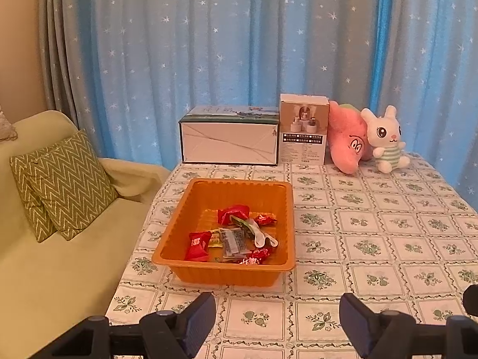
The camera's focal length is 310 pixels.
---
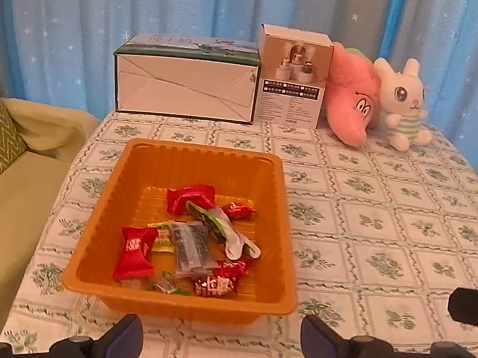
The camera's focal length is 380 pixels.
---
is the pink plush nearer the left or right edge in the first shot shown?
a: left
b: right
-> b
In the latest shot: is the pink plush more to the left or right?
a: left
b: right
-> b
